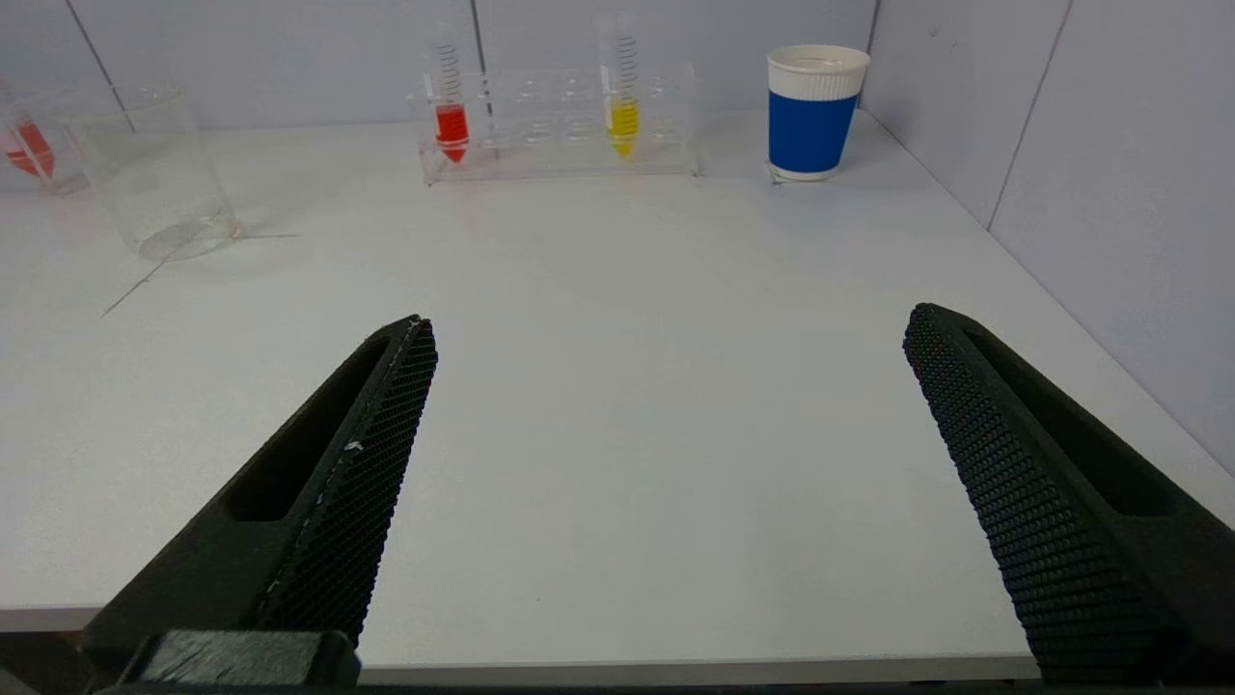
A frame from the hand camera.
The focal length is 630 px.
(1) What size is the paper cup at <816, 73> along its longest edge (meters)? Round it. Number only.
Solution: 0.11
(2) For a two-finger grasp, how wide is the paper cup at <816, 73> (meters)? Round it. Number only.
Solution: 0.06
